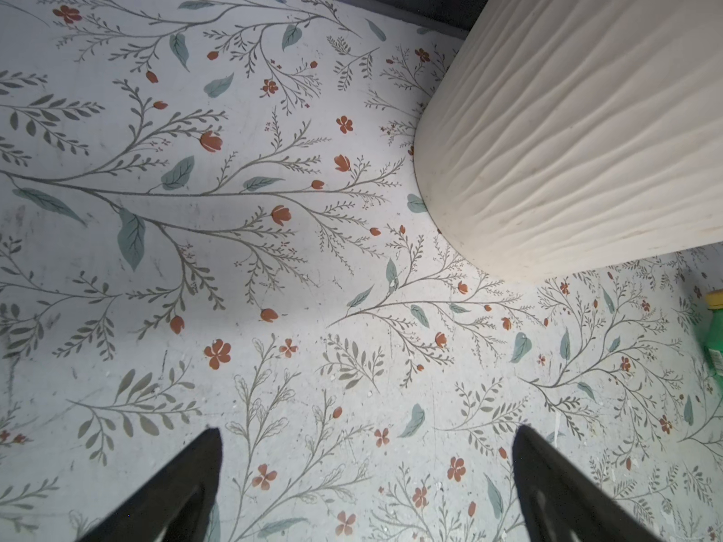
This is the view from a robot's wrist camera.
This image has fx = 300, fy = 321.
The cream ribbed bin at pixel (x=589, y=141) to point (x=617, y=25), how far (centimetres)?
4.6 cm
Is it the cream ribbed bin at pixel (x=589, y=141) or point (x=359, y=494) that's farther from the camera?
Point (x=359, y=494)
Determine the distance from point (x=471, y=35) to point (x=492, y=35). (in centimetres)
4.3 cm
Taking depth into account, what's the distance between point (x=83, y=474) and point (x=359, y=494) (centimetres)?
16.1 cm
